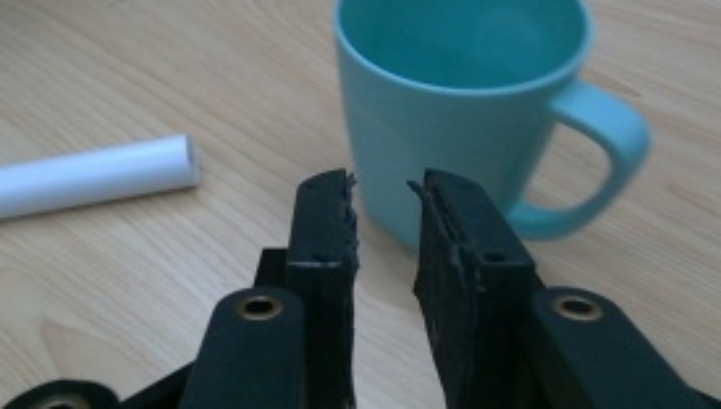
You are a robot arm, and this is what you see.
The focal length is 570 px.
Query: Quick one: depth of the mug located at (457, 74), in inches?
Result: 9.9 inches
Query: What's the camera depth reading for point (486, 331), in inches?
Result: 3.1 inches
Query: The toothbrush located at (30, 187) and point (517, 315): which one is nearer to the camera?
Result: point (517, 315)
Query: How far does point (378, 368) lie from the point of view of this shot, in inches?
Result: 8.7 inches
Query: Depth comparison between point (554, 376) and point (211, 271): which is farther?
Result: point (211, 271)
